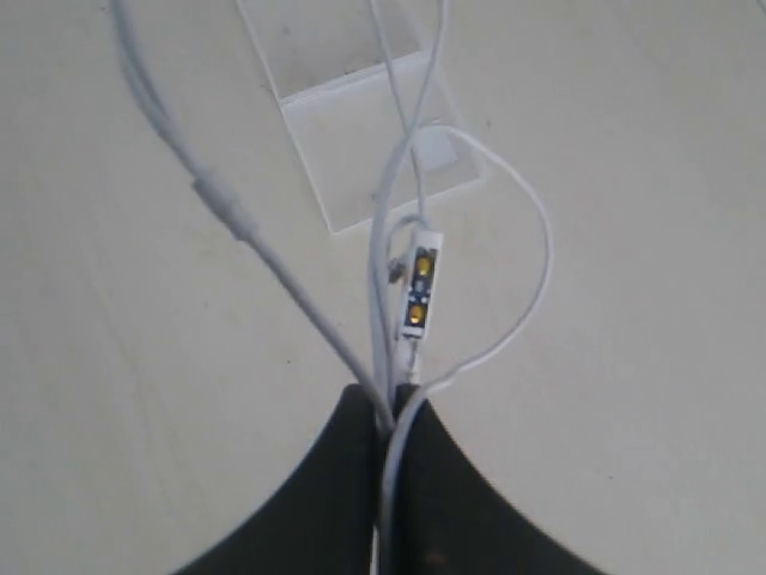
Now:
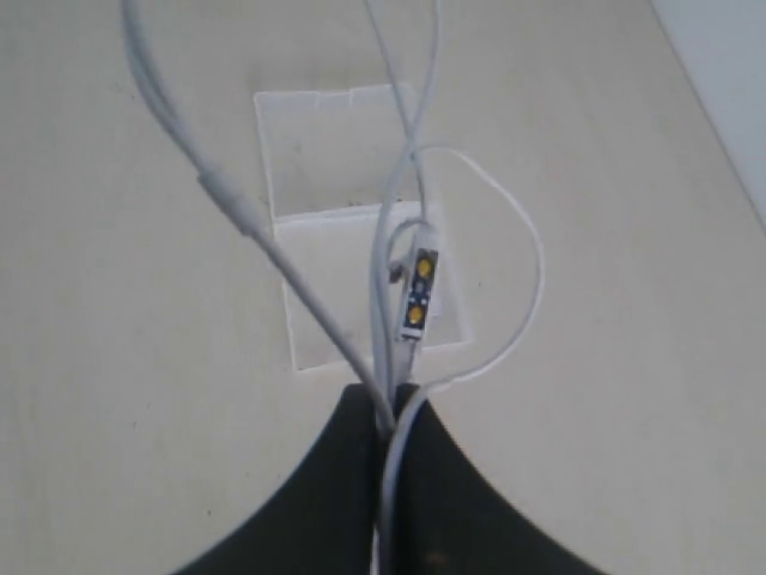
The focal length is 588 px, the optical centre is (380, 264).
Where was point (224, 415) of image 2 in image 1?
[276, 283]
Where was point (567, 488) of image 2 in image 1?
[595, 288]
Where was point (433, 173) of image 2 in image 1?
[422, 23]
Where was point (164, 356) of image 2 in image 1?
[212, 243]
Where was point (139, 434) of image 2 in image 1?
[208, 311]
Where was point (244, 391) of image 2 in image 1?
[289, 260]
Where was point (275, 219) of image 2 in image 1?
[281, 101]
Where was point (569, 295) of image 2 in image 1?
[574, 115]
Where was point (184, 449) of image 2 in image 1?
[250, 317]
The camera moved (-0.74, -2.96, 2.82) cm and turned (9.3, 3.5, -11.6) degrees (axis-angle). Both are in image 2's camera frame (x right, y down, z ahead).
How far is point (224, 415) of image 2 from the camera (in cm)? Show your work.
Match in image 1: (276, 283)
Lens distortion: small
Corrected for the turn = (276, 283) rotated by (-9.3, -3.5, 11.6) degrees = (225, 354)
Shift in y = 354 − 415 = -61 px
Pixels from centre = 354 − 264 = 90 px
Depth = (focal length × move down − pixels from centre × move ahead) ÷ shift = (588 × (-2.96) − 90 × 2.82) ÷ (-61) = (-1740.48 − 253.8) ÷ (-61) = -1994.28 ÷ (-61) = 32.7 cm
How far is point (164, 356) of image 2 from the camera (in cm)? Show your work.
Match in image 1: (212, 243)
Lens distortion: small
Corrected for the turn = (212, 243) rotated by (-9.3, -3.5, 11.6) degrees = (170, 301)
Shift in y = 301 − 356 = -55 px
Pixels from centre = 301 − 264 = 37 px
Depth = (focal length × move down − pixels from centre × move ahead) ÷ shift = (588 × (-2.96) − 37 × 2.82) ÷ (-55) = (-1740.48 − 104.34) ÷ (-55) = -1844.82 ÷ (-55) = 33.5 cm
